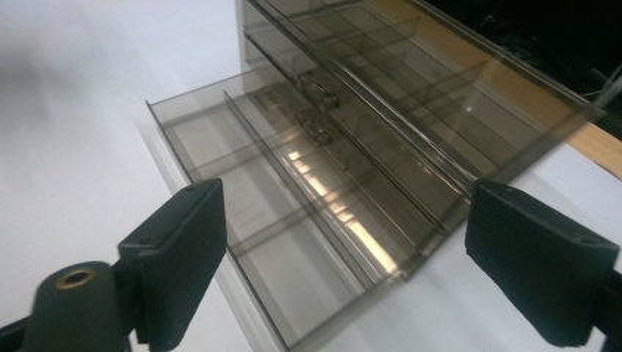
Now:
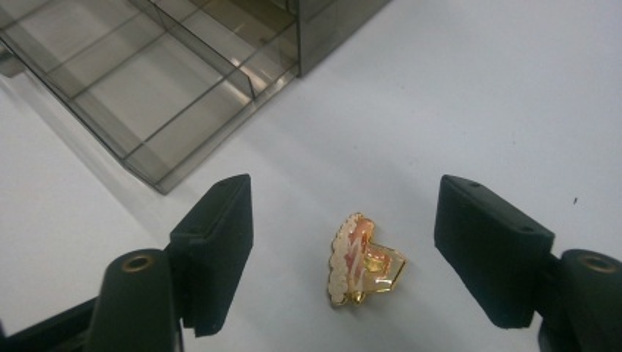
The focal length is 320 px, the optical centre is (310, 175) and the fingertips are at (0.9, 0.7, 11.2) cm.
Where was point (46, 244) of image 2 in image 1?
out of view
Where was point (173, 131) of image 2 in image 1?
[305, 306]
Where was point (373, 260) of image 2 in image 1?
out of view
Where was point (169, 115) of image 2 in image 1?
[303, 290]
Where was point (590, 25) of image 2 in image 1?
out of view
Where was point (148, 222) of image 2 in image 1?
out of view
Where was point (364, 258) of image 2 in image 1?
out of view
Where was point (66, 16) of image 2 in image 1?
[238, 185]
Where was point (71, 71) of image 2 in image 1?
[236, 233]
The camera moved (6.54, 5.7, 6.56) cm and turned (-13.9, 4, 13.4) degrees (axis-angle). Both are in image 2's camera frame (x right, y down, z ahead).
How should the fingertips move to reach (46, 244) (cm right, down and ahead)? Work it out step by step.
Match in image 1: out of view, so can't triangulate
Depth by eye ≈ 13.6 cm
Right of the camera ≈ -11.4 cm
Down from the camera ≈ 2.9 cm
Offset = (right, down, depth) - fingertips = (-11.4, 2.9, 13.6) - (0.9, 0.7, 11.2) = (-12.3, 2.2, 2.4) cm
Between the fingers? no
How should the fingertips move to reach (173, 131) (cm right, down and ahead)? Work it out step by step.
Match in image 1: (305, 306)
Lens distortion: small
With the camera's turn undone = (305, 306) rotated by (13.9, -4, -13.4) degrees = (304, 223)
Shift in x = 304 - 173 = 131 px
Pixels from centre = 304 - 310 = -6 px
Depth = (focal length * move right - pixels from centre * move ahead) / shift = (320 * 6.54 - (-6) * 6.56) / 131 = (2092.8 - (-39.36)) / 131 = 2132.16 / 131 = 16.3 cm
Right of the camera = (x - centre x) * depth / focal length = (173 - 310) * 16.3 / 320 = -7.0 cm
Down from the camera = (y - centre y) * depth / focal length = (131 - 175) * 16.3 / 320 = -2.2 cm
Offset = (right, down, depth) - fingertips = (-7.0, -2.2, 16.3) - (0.9, 0.7, 11.2) = (-7.9, -2.9, 5.1) cm
Between the fingers? no
